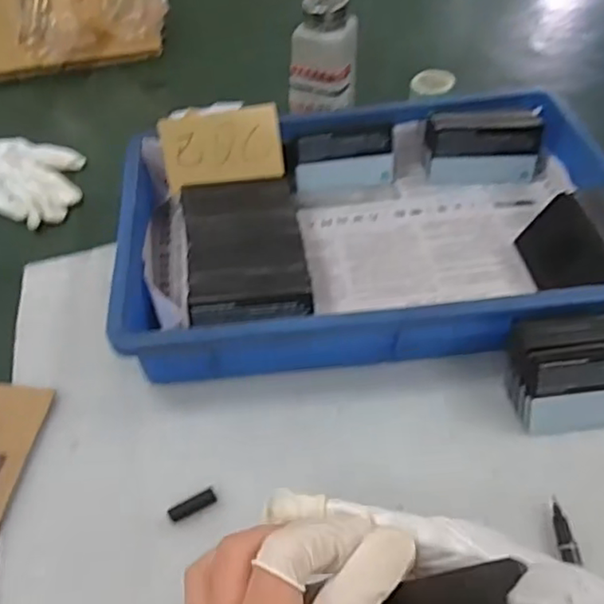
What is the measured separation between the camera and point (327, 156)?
0.561 m

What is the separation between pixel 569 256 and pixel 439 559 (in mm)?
274

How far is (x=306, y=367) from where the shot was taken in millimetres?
424

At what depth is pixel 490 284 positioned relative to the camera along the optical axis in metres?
0.484

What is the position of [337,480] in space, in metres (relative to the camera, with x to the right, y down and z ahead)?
(0.022, 0.114, 0.401)

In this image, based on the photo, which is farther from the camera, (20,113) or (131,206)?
(20,113)

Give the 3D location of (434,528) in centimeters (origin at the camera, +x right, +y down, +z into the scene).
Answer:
(5.4, 9.4, 26.6)

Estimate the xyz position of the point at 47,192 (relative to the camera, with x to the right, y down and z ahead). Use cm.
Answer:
(-23.8, -10.3, 56.2)

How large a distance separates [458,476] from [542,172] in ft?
0.951

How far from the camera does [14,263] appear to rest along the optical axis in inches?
20.40

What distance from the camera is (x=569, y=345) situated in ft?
1.282

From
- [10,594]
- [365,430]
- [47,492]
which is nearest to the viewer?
[10,594]

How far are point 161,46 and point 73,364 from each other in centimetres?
48.1

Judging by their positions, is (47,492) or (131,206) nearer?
(47,492)

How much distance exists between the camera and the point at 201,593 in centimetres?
24.2

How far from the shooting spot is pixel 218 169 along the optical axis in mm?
499

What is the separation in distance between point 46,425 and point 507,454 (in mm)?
299

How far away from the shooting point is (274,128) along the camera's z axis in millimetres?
493

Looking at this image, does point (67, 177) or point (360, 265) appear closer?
point (360, 265)

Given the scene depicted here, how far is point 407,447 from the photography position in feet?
1.353

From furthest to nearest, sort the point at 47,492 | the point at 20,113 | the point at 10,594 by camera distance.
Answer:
the point at 20,113
the point at 47,492
the point at 10,594

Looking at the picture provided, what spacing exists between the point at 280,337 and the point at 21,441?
0.185 m

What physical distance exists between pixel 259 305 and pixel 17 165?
32.6cm
